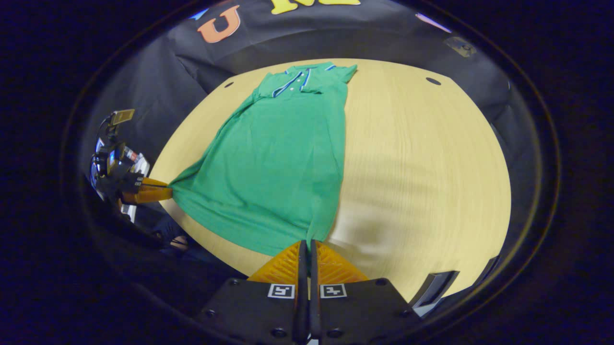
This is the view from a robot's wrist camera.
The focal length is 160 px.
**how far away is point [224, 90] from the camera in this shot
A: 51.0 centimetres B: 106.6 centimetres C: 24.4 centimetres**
A

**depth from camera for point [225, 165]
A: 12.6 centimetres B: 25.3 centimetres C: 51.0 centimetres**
B

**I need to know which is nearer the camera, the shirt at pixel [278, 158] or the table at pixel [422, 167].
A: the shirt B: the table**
B

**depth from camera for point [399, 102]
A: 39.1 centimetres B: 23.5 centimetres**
B

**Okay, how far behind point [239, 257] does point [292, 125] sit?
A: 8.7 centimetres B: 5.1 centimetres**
A

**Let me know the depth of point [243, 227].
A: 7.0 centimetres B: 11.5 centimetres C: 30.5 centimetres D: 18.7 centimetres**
D

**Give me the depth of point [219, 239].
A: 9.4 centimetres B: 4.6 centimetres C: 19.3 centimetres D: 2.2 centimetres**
C

